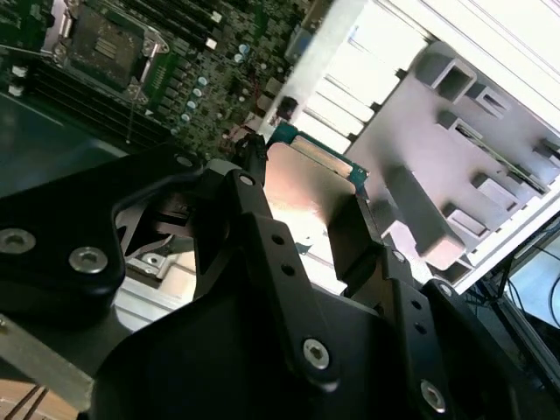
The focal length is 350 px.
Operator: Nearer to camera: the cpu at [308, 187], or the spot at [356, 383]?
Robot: spot at [356, 383]
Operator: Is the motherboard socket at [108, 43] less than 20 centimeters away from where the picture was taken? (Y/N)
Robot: N
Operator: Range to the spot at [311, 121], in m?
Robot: 0.374
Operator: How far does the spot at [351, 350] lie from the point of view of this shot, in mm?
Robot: 78
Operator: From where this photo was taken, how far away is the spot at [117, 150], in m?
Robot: 0.372
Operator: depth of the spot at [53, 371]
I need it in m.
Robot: 0.061
